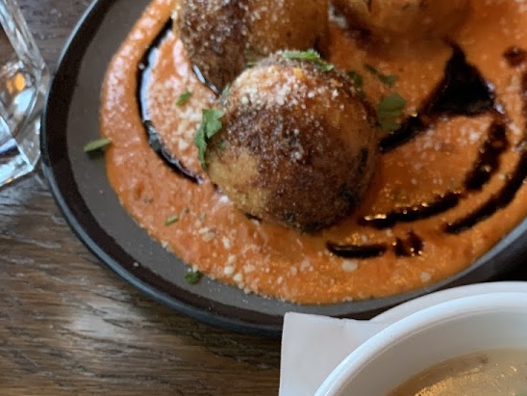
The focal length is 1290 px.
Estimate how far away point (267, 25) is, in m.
0.451
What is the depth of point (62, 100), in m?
0.468
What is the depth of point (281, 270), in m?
0.432
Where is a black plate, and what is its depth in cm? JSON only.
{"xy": [158, 261], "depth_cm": 43.2}
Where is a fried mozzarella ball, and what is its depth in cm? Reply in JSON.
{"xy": [292, 144], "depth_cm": 42.2}
